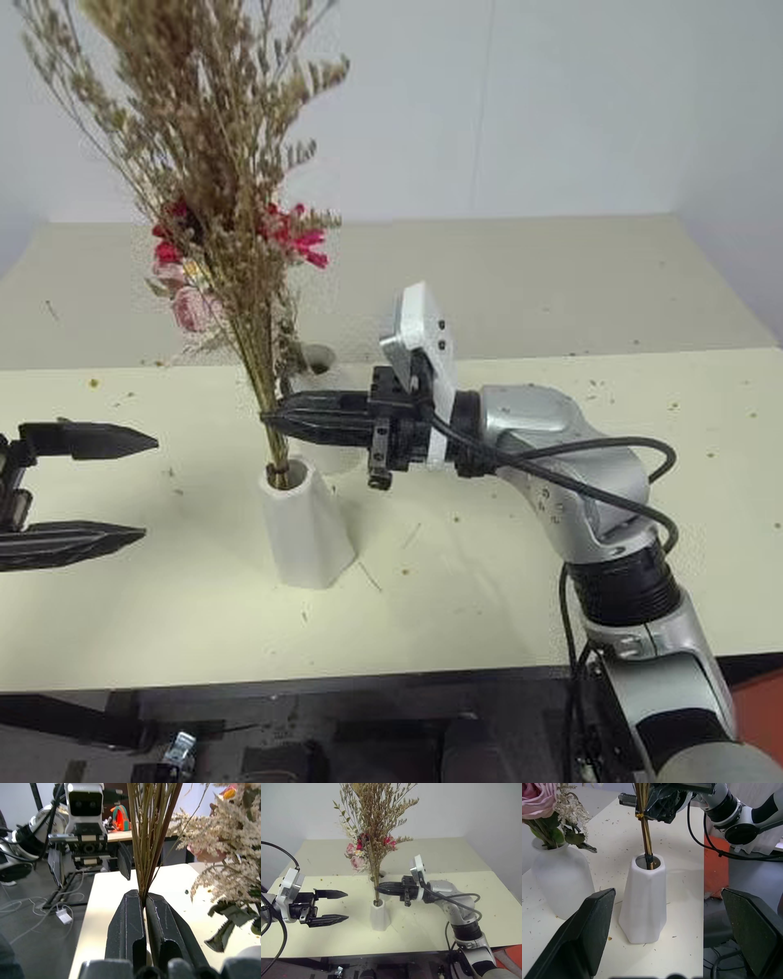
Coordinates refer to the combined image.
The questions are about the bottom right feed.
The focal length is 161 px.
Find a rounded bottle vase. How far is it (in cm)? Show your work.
Position in the image: (561, 878)
Edge pixels: (538, 885), (586, 859)
Apparent size = √((586 − 538)² + (885 − 859)²) = 55 px
True size ≈ 7.6 cm
Depth = focal length × true size / apparent size = 161 × 7.6 / 55 = 22.2 cm
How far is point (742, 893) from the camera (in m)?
0.084
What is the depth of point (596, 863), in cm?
37.5
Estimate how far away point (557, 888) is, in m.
0.228
